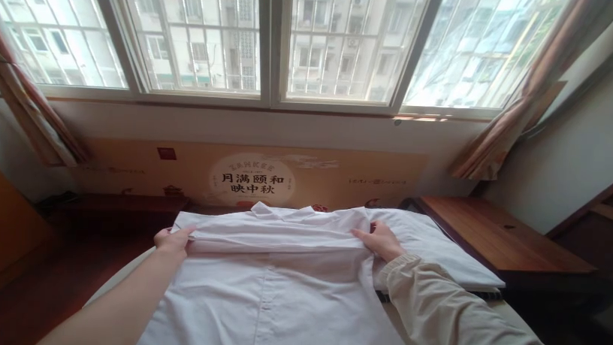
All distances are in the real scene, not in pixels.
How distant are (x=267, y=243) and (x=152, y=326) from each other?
0.935 feet

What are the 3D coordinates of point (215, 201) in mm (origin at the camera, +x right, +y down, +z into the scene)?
(-652, 280, 1636)

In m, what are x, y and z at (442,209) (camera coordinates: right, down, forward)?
(0.736, 0.277, 1.328)

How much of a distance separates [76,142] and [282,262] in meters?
1.52

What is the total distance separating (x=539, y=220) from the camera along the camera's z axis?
1269 millimetres

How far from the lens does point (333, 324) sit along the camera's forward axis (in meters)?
0.35

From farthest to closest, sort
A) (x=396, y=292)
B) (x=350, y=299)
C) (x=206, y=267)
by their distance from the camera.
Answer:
(x=206, y=267) → (x=350, y=299) → (x=396, y=292)

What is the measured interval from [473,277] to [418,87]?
1327 millimetres

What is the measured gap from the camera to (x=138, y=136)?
134.6 centimetres

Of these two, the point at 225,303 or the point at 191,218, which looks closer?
the point at 225,303

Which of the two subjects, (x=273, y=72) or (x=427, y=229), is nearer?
(x=427, y=229)

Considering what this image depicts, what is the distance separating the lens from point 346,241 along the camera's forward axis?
20.31 inches

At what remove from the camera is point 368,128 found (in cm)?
149.7

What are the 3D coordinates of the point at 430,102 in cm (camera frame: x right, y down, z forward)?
(65.1, -46.4, 145.2)

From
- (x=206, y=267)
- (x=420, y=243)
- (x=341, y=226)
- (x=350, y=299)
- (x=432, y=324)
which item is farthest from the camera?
(x=341, y=226)

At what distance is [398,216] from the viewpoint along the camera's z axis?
24.88 inches

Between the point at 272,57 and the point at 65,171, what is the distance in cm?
139.0

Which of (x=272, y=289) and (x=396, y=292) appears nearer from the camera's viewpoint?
(x=396, y=292)

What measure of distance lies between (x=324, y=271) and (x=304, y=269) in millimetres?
43

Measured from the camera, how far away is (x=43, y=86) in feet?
4.05

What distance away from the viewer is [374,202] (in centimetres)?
167.0

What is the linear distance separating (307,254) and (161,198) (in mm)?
1465

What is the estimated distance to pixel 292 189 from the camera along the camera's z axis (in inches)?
60.89
